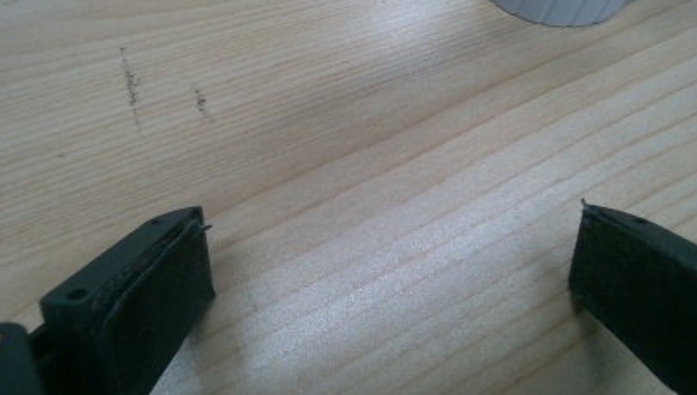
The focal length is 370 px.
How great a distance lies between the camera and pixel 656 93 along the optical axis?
121 mm

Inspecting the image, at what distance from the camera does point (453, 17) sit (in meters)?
0.14

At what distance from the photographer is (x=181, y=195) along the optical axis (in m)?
0.11

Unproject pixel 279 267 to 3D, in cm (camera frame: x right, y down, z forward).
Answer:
(-1.8, 1.8, 9.7)

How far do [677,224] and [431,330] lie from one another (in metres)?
0.07

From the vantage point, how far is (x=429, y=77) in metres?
0.13

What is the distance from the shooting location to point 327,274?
3.77 inches

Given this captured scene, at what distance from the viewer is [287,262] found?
0.10m

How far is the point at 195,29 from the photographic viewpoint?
137mm

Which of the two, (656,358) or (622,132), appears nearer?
(656,358)

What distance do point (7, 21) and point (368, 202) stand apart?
15.4 centimetres

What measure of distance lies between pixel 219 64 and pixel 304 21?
0.118 ft

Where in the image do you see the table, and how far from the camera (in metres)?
(330, 122), 0.118 metres

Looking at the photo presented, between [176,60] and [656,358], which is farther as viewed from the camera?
[176,60]

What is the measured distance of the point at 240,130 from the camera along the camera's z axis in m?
0.12

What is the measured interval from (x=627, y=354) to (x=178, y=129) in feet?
0.45

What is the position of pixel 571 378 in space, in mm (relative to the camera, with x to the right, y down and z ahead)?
(51, 42, 84)

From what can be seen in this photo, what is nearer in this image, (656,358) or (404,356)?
(656,358)
